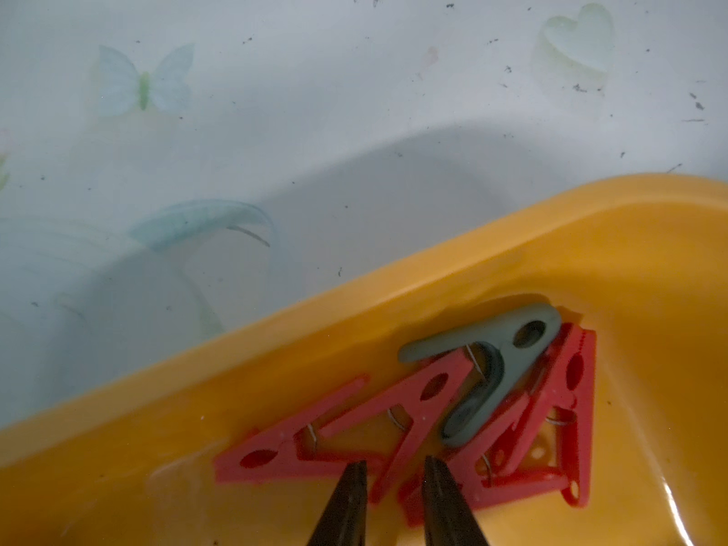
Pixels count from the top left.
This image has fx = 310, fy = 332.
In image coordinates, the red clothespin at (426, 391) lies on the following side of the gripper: right.
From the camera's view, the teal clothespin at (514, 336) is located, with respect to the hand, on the right.
